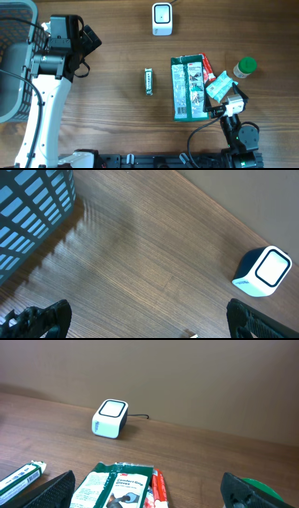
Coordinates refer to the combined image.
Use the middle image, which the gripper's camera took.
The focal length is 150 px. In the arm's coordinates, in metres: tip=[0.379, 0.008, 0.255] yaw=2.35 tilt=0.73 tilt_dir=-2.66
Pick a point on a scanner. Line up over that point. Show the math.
Scanner: at (262, 271)
Spot straight below the gripper: (119, 295)
Error right in the image: about 0.348 m
Error up in the image: about 0.059 m
Image right, in the arm's axes = (cos(yaw), sin(yaw)) = (cos(2.35), sin(2.35)) = (-0.703, 0.711)
Image up, in the arm's axes = (-sin(yaw), cos(yaw)) = (-0.711, -0.703)
Move = error right * image right + error up * image up = 0.348 * (-0.703, 0.711) + 0.059 * (-0.711, -0.703) = (-0.287, 0.206) m
New position = tip + move = (0.379, 0.008) + (-0.287, 0.206) = (0.092, 0.214) m
Length of the move = sqrt((-0.287)^2 + 0.206^2) = 0.353 m
Lined up to begin with (within 0.02 m)? 0.353 >= 0.02, so no
